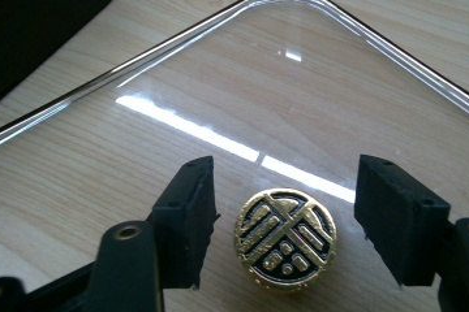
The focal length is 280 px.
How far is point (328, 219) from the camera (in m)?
0.11
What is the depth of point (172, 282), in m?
0.07
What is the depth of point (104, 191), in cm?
12.4
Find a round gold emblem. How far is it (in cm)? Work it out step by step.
Position in the image: (285, 230)
Edge pixels: (285, 189), (285, 290)
Span in pixels = 290 - 189 = 101 px
Physical span ≈ 3.7 cm
Distance = focal length × physical span / span in pixels = 280 × 3.7 / 101 = 10.3 cm
